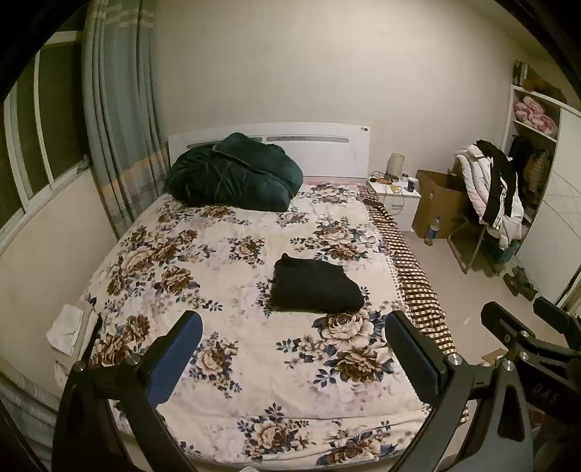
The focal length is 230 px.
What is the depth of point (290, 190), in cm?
143.0
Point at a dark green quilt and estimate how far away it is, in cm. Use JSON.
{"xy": [236, 176], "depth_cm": 130.1}
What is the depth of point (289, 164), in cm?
152.2
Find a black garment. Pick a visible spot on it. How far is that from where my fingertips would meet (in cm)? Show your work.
Where the fingertips would meet: at (293, 307), depth ≈ 13.1 cm
Black garment: at (316, 288), depth ≈ 85.8 cm
Forward = object depth - fingertip depth = 85.8 - 13.1 = 72.7 cm
Right of the fingertips ≈ 8.7 cm
Down from the fingertips ≈ 12.0 cm
Straight-line distance = √(forward² + right² + down²) = √(72.7² + 8.7² + 12.0²) = 74.2 cm
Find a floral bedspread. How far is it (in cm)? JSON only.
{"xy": [232, 261], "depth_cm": 98.9}
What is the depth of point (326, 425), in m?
0.49
